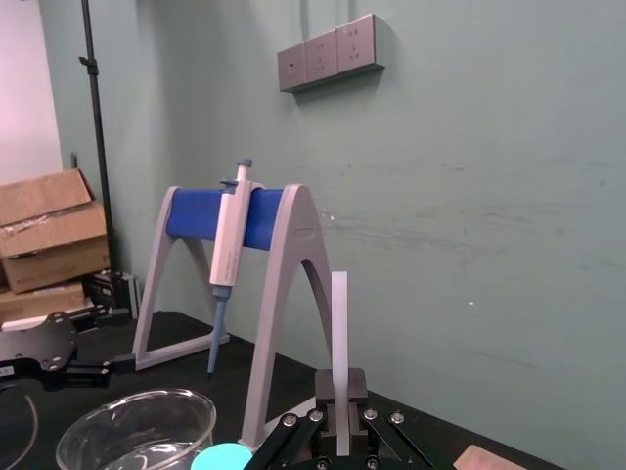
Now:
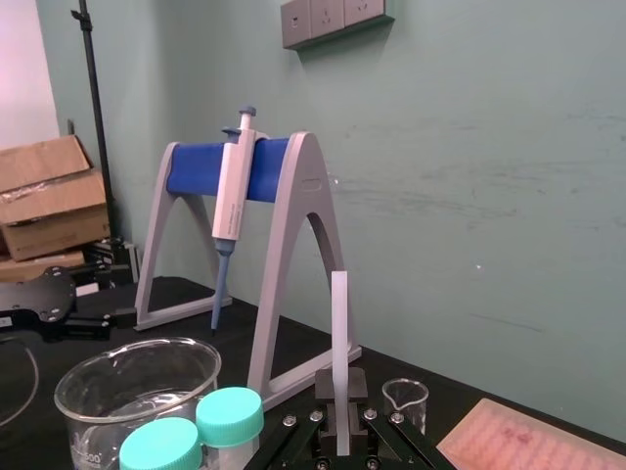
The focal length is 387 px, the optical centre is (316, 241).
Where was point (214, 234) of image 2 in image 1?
[212, 280]
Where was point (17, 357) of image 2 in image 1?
[15, 400]
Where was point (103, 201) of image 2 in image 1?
[103, 232]
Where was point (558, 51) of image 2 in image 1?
[537, 100]
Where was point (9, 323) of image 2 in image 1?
[11, 372]
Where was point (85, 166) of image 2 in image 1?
[87, 199]
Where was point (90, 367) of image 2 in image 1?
[90, 421]
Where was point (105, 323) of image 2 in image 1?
[104, 370]
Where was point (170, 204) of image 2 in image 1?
[170, 244]
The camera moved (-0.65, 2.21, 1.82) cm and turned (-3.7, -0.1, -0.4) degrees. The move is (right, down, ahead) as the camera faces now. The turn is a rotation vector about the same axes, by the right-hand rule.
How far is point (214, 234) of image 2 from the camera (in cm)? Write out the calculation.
In image 1: (212, 280)
Lens distortion: small
With the camera's turn undone = (212, 280) rotated by (3.7, 0.1, 0.4) degrees = (213, 254)
Parallax in y = 254 − 234 = 20 px
Pixels from centre = 254 − 241 = 13 px
Depth = (focal length × move down − pixels from centre × move ahead) ÷ parallax = (387 × 2.21 − 13 × 1.82) ÷ 20 = (855.27 − 23.66) ÷ 20 = 831.61 ÷ 20 = 41.6 cm
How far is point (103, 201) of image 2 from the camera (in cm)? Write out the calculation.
In image 1: (103, 232)
Lens distortion: small
With the camera's turn undone = (103, 232) rotated by (3.7, 0.1, 0.4) degrees = (103, 205)
Parallax in y = 205 − 201 = 4 px, too small to triangulate
Depth ≈ 163.0 cm
